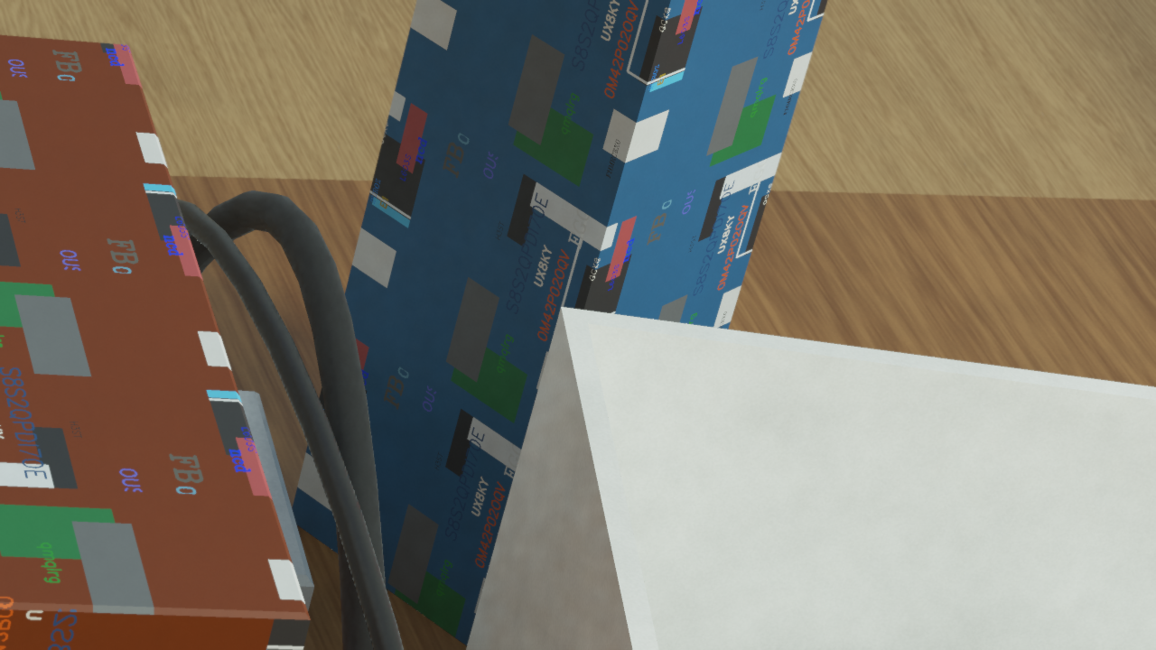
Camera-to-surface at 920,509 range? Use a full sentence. The camera's distance to the surface at 920,509 comes out to 42.9 in.
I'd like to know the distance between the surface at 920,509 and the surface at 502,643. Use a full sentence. The surface at 502,643 lies at a distance from the surface at 920,509 of about 4.4 in.
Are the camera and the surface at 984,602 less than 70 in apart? yes
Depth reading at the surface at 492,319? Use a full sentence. The surface at 492,319 appears at a camera distance of 42.9 in.
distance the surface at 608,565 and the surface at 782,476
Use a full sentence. Taking depth into account, the surface at 608,565 and the surface at 782,476 are 4.7 in apart.
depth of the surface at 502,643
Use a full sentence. Relative to the camera, the surface at 502,643 sits at a depth of 41.9 in.
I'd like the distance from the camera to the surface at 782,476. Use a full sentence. The camera's distance to the surface at 782,476 comes out to 42.5 in.
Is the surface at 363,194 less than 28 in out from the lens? no
